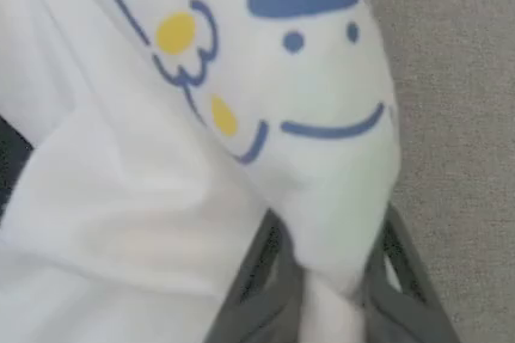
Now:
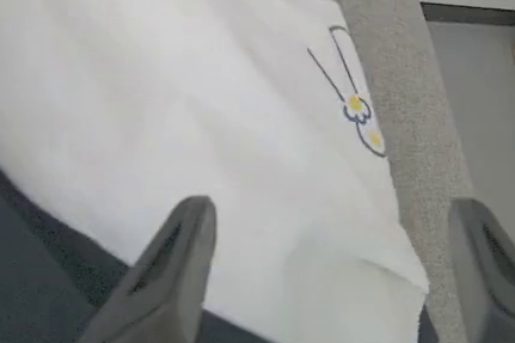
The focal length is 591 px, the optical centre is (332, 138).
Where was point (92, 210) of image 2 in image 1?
hidden
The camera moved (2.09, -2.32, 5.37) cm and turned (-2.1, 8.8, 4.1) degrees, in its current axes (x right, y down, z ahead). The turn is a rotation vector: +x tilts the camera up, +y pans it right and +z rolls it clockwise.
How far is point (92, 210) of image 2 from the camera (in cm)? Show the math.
Same point in image 1: hidden, so can't triangulate
Estimated depth ≈ 13.8 cm
